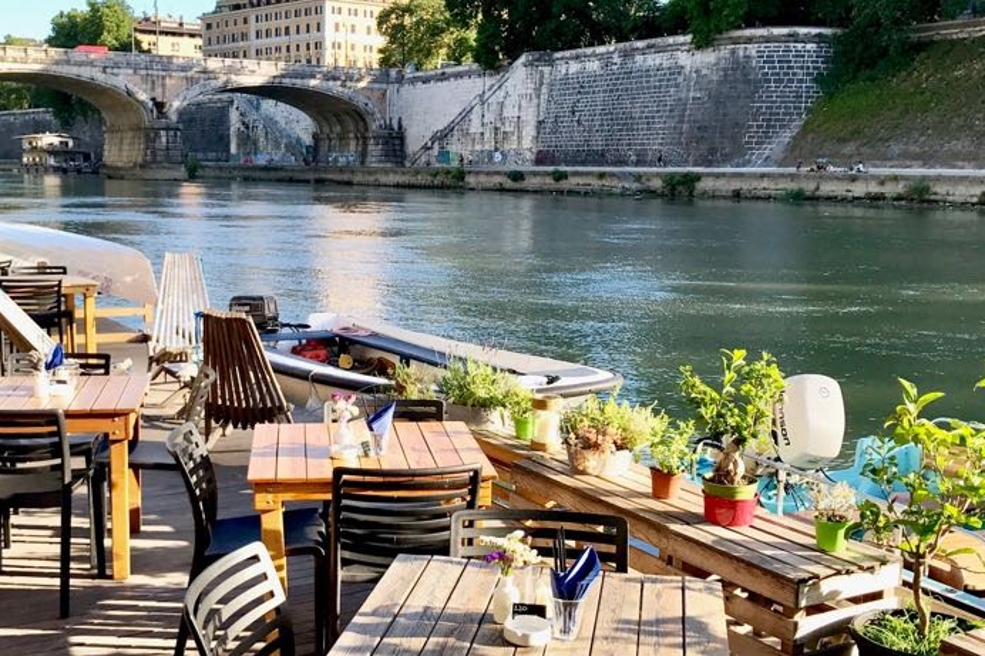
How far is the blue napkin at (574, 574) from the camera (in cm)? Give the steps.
Edges: (554, 596), (599, 559)
Physical size: about 11.1 cm
Size in pixels = sqrt((599 - 554)^2 + (596 - 559)^2) = 58 px
Focal length: about 1190 px
Distance = focal length * physical size / size in pixels = 1190 * 11.1 / 58 = 227.7 cm
